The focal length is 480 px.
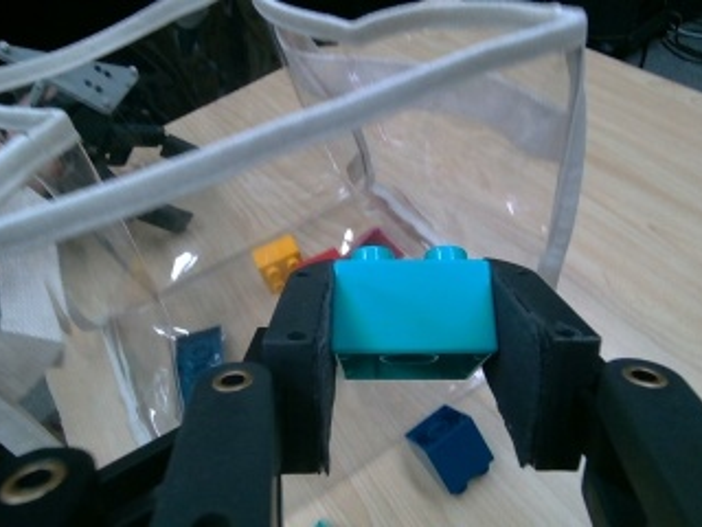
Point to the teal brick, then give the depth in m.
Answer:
[413, 315], 0.092 m

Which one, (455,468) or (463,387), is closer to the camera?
(455,468)

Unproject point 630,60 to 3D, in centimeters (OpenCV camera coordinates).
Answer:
(94.6, -68.6, 156.5)

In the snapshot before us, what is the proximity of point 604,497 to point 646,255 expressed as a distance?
1.072 feet

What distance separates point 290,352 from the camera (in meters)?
0.072

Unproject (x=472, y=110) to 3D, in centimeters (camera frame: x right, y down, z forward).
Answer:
(6.0, -7.5, 23.2)

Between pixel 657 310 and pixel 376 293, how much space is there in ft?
0.965

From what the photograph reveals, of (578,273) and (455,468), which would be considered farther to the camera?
(578,273)

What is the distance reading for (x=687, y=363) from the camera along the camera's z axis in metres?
0.284

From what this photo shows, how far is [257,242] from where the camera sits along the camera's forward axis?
15.68 inches

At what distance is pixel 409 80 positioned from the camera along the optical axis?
0.146 meters

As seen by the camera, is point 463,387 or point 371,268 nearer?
point 371,268

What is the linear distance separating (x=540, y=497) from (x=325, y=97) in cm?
24.8

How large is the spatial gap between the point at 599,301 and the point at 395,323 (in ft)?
0.917

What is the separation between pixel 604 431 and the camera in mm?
67

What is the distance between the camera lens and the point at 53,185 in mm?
198

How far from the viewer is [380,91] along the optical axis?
0.144m

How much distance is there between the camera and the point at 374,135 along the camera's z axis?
365 millimetres
